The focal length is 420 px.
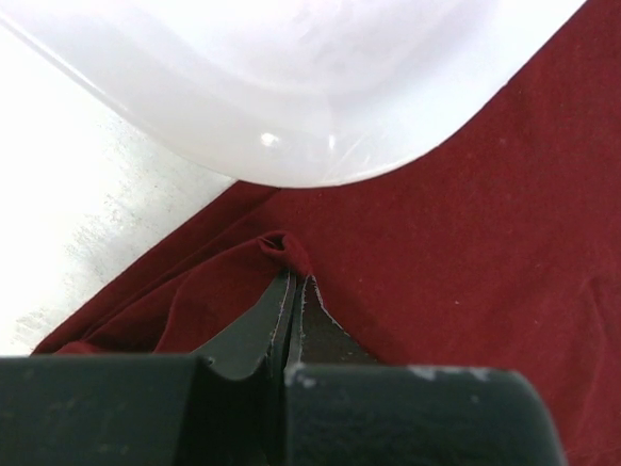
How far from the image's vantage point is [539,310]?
0.247 metres

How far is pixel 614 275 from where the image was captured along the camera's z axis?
0.261 meters

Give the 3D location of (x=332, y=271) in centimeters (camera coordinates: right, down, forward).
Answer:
(1.1, 1.8, 19.7)

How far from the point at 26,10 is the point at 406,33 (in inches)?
5.14

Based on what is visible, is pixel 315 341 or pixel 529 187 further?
pixel 529 187

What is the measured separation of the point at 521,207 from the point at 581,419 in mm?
178

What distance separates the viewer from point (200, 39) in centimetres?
14.5

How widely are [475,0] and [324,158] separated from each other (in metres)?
0.088

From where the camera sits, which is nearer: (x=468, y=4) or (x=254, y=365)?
(x=254, y=365)

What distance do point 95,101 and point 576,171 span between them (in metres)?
0.236

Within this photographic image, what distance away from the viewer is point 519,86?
204 mm

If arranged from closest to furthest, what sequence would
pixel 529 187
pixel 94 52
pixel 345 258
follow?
pixel 94 52 < pixel 345 258 < pixel 529 187

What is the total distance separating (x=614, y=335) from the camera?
0.917 feet

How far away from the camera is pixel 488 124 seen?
0.203 meters

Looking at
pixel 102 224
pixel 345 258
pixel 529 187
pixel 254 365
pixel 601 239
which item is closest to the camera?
pixel 254 365

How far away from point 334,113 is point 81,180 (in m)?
0.097

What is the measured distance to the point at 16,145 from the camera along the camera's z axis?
0.457ft

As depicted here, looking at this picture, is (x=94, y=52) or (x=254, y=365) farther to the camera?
(x=94, y=52)

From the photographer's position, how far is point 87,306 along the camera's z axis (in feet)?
0.542

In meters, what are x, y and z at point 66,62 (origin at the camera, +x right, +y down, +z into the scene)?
(-0.079, -0.055, 0.134)

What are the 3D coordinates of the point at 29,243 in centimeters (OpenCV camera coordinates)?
(-10.3, 0.4, 15.1)

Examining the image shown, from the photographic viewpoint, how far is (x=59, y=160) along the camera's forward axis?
0.475 ft

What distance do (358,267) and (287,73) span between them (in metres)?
0.093
